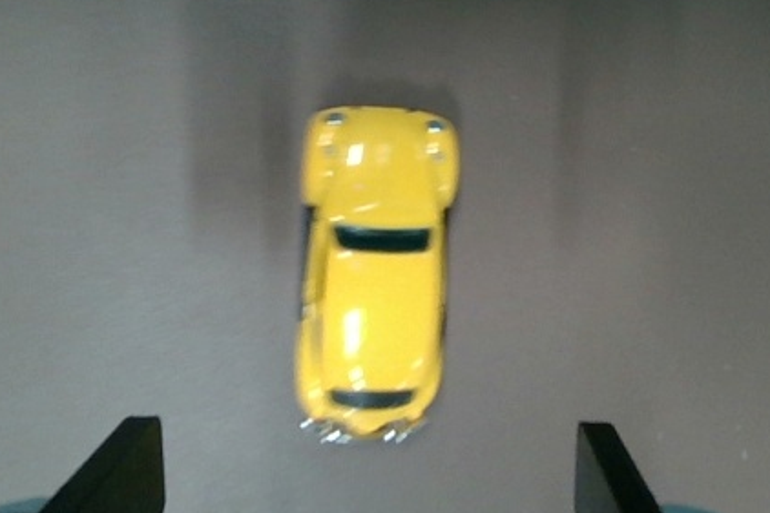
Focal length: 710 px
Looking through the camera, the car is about 20.0 cm away.
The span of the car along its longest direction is 10.1 cm.
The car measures 4.2 cm across.
